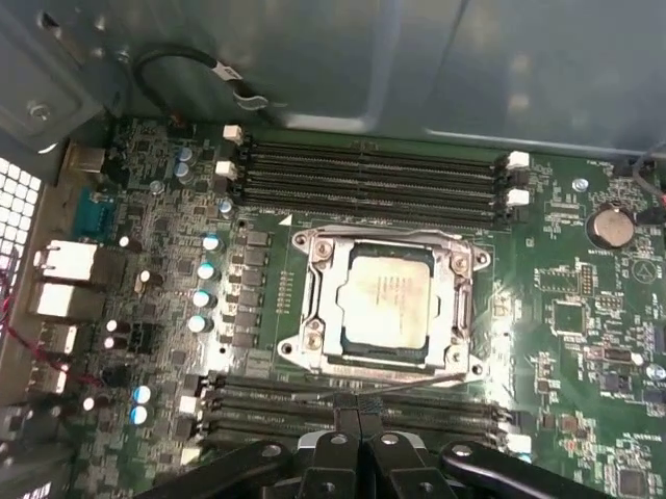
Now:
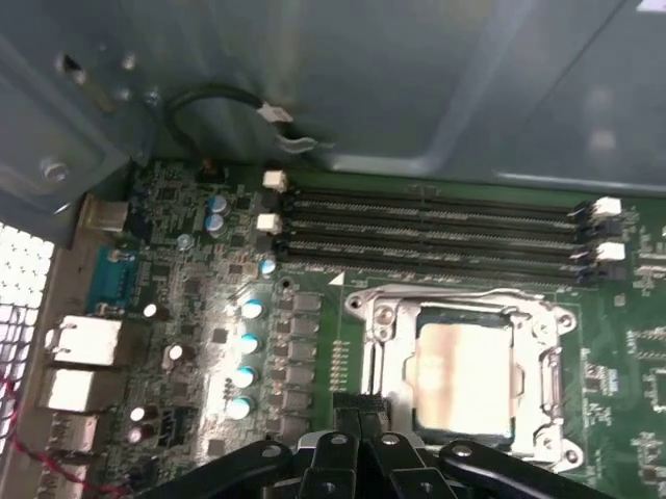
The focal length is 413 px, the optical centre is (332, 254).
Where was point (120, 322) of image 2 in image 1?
[97, 246]
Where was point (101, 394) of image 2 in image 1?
[81, 307]
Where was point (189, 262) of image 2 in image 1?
[160, 204]
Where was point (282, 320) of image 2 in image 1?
[237, 253]
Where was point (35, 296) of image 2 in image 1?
[25, 221]
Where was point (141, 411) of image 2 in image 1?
[114, 322]
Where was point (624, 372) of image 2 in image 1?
[529, 302]
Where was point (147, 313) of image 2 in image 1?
[122, 243]
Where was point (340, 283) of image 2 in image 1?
[289, 223]
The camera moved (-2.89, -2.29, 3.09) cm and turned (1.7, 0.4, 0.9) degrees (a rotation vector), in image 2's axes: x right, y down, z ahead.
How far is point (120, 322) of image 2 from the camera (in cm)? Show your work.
In image 1: (97, 246)
Lens distortion: small
Corrected for the turn = (97, 246) rotated by (-1.7, -0.4, -0.9) degrees = (93, 262)
Parallax in y = 262 - 322 = -60 px
Pixels from centre = 262 - 254 = 8 px
Depth = (focal length * move down - pixels from centre * move ahead) / parallax = (413 * (-2.29) - 8 * 3.09) / (-60) = (-945.77 - 24.72) / (-60) = -970.49 / (-60) = 16.2 cm
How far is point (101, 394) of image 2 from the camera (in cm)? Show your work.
In image 1: (81, 307)
Lens distortion: small
Corrected for the turn = (81, 307) rotated by (-1.7, -0.4, -0.9) degrees = (77, 324)
Parallax in y = 324 - 394 = -70 px
Pixels from centre = 324 - 254 = 70 px
Depth = (focal length * move down - pixels from centre * move ahead) / parallax = (413 * (-2.29) - 70 * 3.09) / (-70) = (-945.77 - 216.3) / (-70) = -1162.07 / (-70) = 16.6 cm
